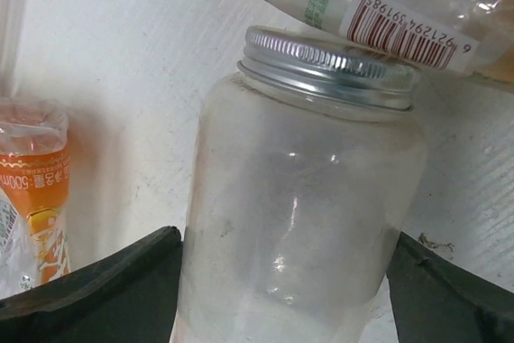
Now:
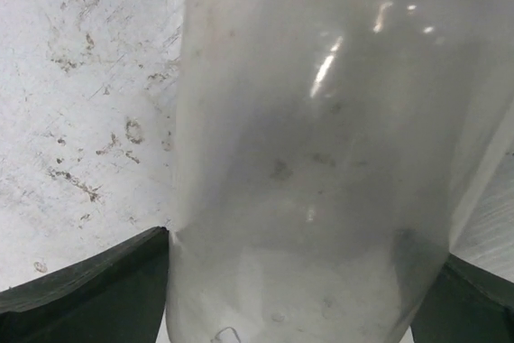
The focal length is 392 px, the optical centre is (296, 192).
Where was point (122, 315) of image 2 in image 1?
on the gripper
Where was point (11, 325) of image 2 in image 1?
on the gripper
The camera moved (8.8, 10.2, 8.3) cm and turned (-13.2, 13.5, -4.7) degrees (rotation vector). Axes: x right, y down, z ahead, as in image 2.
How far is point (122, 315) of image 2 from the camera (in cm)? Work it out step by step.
Same point in image 1: it moves with the camera, so can't triangulate
Depth by eye ≈ 10.5 cm
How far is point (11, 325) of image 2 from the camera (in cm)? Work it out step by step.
Same point in image 1: it moves with the camera, so can't triangulate
Depth by eye ≈ 6.6 cm
